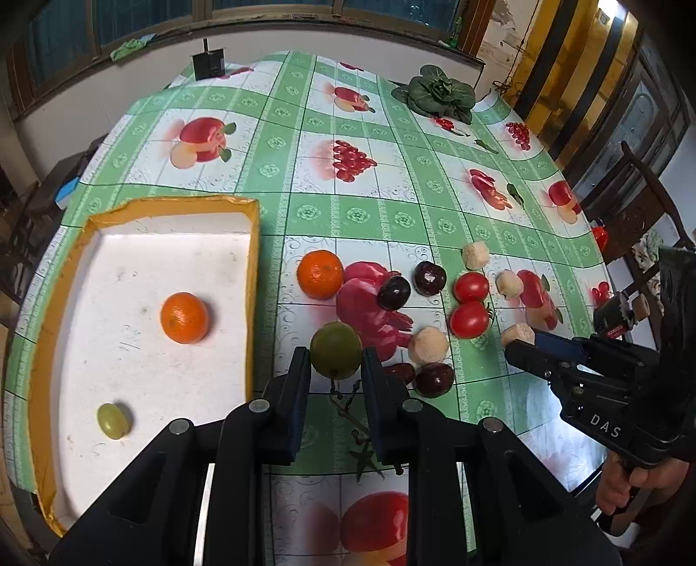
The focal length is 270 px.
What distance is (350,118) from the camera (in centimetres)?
37.1

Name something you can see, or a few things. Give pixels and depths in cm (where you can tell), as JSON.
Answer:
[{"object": "foam tray", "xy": [249, 279]}, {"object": "green grape", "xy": [113, 420]}, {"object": "greenish tomato", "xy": [336, 350], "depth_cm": 11.9}, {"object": "desk", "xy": [356, 213], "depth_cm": 26.1}]

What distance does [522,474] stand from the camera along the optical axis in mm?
44

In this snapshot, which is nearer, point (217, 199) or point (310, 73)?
point (217, 199)

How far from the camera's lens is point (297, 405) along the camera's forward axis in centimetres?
8.3

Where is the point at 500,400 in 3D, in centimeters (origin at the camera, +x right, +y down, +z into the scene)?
(14.4, 10.0, 18.5)

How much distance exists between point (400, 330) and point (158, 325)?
193 millimetres

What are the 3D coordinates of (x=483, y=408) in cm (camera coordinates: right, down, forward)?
(12.3, 10.2, 18.0)

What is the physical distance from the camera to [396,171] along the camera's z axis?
30.8cm

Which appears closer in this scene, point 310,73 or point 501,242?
point 501,242

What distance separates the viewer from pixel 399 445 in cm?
6.7

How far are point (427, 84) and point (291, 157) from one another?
1.153 ft

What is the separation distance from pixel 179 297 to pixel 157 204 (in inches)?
3.56

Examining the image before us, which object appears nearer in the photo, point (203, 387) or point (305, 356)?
point (305, 356)

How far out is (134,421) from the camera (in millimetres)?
135

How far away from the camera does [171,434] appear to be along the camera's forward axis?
0.06 metres

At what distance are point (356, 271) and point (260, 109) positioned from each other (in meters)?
0.28

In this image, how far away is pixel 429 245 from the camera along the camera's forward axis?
0.837ft
